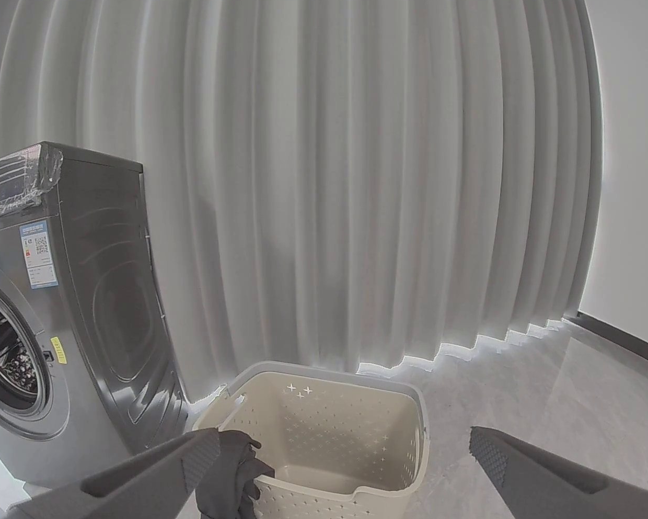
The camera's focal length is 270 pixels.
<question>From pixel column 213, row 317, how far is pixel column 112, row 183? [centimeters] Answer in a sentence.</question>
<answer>The straight-line distance between pixel column 213, row 317 and pixel column 112, row 183 is 53.1 centimeters.</answer>
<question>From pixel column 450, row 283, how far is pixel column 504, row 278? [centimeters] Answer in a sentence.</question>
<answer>The straight-line distance between pixel column 450, row 283 and pixel column 504, row 278 is 31.8 centimeters.</answer>
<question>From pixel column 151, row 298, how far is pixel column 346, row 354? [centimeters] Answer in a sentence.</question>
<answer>The straight-line distance between pixel column 151, row 298 and pixel column 346, row 354 is 69.1 centimeters.</answer>
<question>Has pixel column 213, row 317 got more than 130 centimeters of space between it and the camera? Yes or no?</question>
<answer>No.</answer>
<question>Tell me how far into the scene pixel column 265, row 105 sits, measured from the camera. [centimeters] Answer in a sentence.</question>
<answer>Relative to the camera, pixel column 265, row 105 sits at a depth of 77.8 centimeters.</answer>
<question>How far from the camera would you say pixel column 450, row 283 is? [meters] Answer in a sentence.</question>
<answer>Pixel column 450, row 283 is at a depth of 1.056 meters.</answer>
